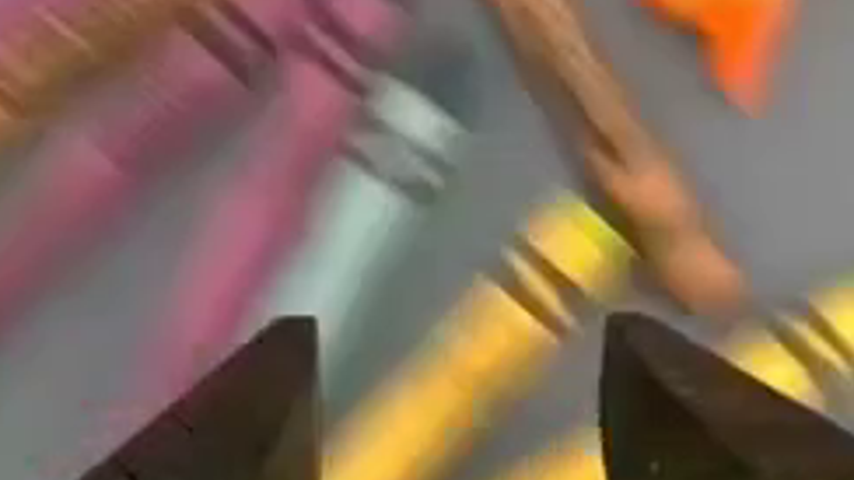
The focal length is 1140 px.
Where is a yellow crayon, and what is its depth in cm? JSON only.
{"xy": [411, 429], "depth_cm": 13.8}
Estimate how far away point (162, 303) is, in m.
0.144
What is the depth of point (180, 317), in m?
0.139
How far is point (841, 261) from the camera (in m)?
0.147
